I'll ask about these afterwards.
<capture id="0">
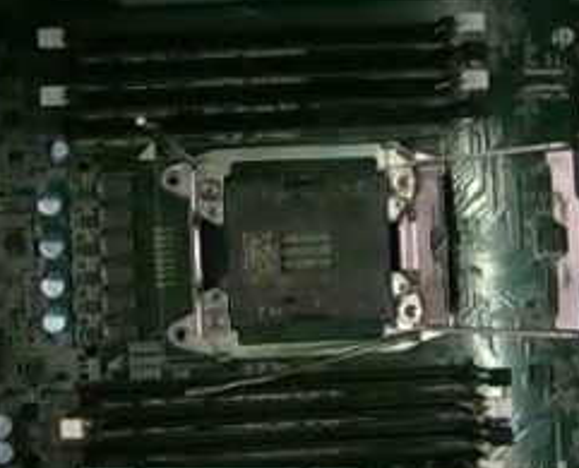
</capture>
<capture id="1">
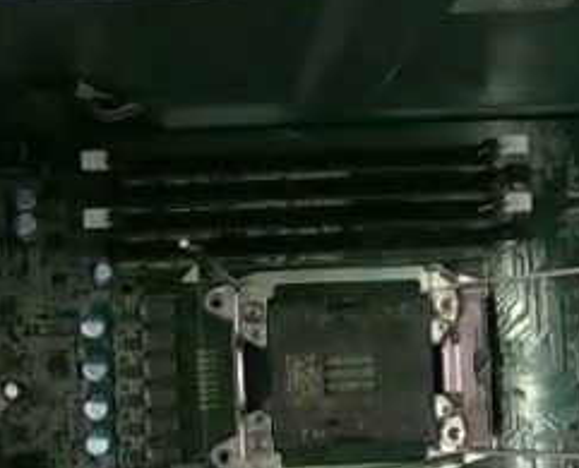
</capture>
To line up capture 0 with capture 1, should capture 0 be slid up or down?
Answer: Down
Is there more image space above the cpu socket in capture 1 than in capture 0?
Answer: Yes
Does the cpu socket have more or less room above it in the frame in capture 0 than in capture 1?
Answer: Less
